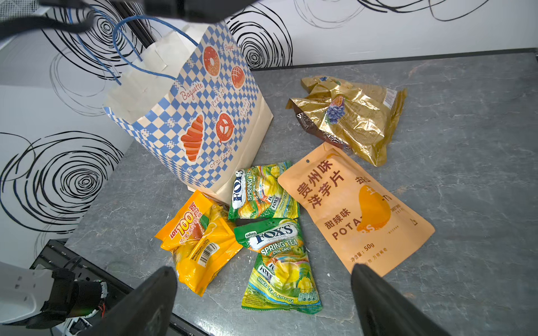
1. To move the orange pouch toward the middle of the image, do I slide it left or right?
left
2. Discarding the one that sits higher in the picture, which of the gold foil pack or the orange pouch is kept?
the orange pouch
